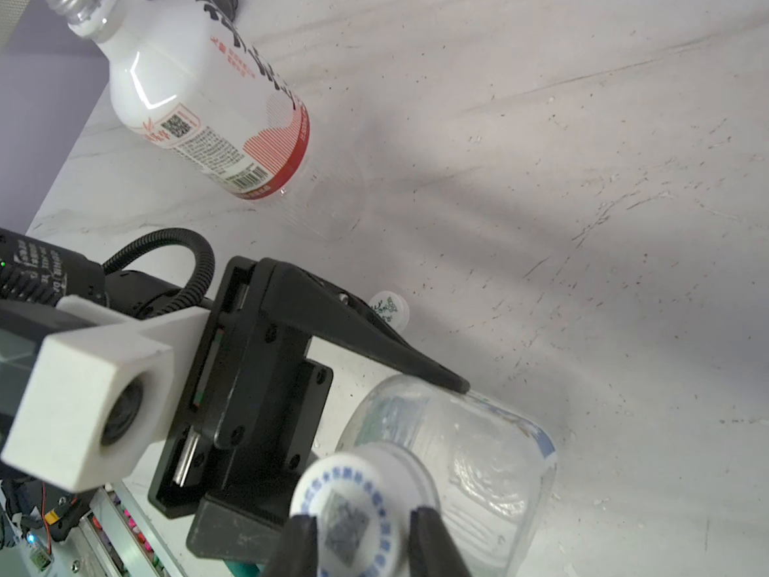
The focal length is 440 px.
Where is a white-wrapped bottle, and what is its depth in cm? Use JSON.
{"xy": [197, 92], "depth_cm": 20.9}
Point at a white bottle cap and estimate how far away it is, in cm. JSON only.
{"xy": [362, 488], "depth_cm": 9.8}
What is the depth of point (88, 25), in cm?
19.0
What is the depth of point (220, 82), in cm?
21.4
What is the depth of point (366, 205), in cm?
36.2
